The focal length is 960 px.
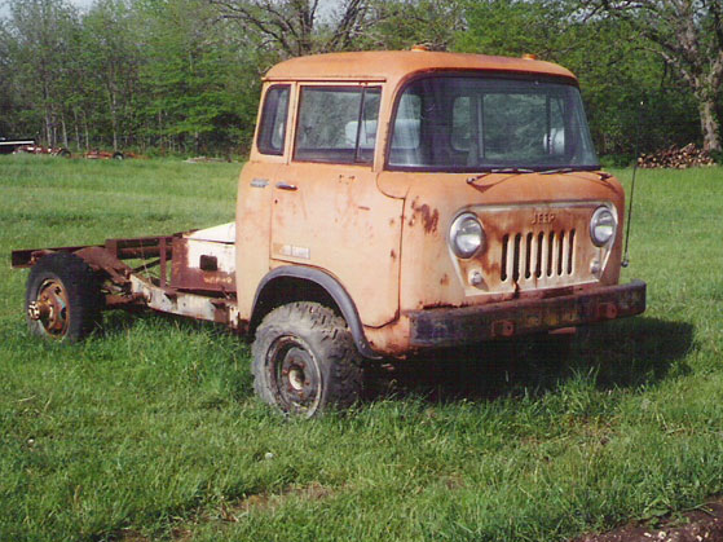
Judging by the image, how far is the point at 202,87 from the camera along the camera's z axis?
5265 centimetres

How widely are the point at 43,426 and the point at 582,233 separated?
11.3 feet

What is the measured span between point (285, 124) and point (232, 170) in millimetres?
29534

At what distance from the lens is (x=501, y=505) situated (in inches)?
174

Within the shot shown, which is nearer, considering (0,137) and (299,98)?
(299,98)

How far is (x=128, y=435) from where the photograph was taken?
5.47 metres

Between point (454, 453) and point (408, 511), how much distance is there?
82cm

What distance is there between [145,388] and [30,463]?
148 centimetres

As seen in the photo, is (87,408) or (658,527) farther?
(87,408)

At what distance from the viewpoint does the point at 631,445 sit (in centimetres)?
530

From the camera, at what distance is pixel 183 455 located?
5.08m

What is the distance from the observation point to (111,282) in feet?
25.8

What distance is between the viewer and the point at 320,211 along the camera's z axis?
18.7ft

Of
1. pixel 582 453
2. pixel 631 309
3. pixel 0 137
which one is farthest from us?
pixel 0 137

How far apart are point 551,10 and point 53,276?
2809 cm

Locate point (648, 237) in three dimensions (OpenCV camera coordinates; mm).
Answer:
(4458, -522, 15145)

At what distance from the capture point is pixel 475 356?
6.54m

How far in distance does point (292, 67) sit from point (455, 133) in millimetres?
1231

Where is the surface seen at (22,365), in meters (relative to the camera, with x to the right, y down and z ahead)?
(-2.41, 0.67, 6.80)

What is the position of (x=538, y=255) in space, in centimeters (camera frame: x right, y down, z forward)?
(106, -9, 580)

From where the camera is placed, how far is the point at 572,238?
234 inches

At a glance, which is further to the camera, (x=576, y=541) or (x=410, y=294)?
(x=410, y=294)

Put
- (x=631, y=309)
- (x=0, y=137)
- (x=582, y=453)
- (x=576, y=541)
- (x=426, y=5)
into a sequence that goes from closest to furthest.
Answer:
(x=576, y=541)
(x=582, y=453)
(x=631, y=309)
(x=426, y=5)
(x=0, y=137)
